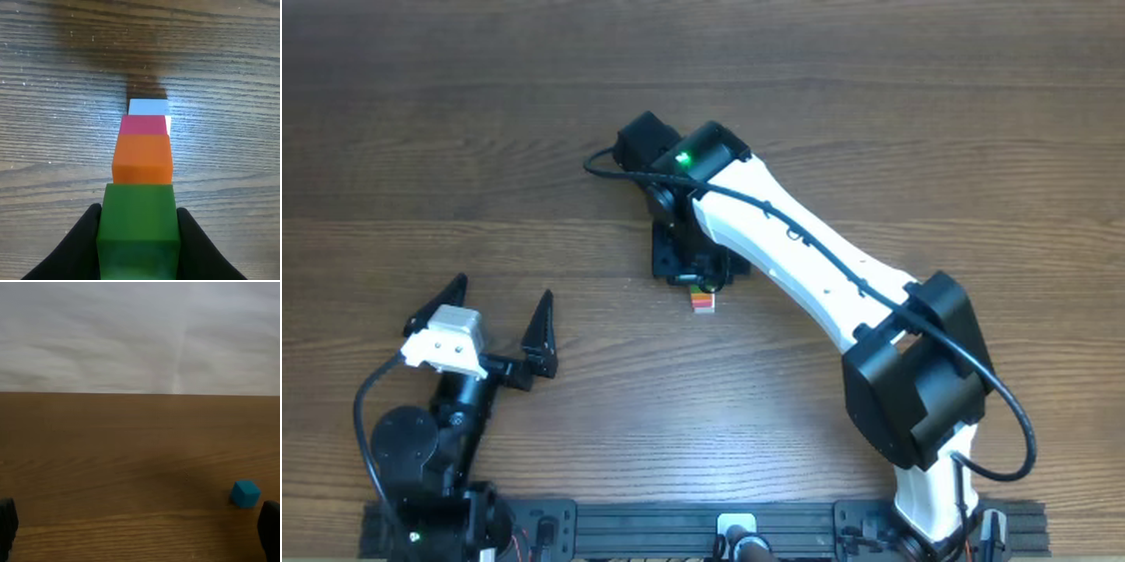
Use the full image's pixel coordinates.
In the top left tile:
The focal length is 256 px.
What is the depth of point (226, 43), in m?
0.154
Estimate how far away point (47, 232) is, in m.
0.248
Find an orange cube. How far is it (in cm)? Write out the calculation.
Position in the image: (142, 159)
Edges: (113, 159), (171, 159)
Apparent span = 171 - 113 = 58 px
Actual span ≈ 2.5 cm
Distance from the camera = focal length * actual span / apparent span = 256 * 2.5 / 58 = 11.0 cm
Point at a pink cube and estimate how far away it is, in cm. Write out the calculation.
Position in the image: (145, 123)
Edges: (120, 124), (166, 124)
Apparent span = 166 - 120 = 46 px
Actual span ≈ 2.4 cm
Distance from the camera = focal length * actual span / apparent span = 256 * 2.4 / 46 = 13.4 cm
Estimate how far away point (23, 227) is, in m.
0.245
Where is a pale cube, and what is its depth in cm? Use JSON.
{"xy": [149, 106], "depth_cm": 16.6}
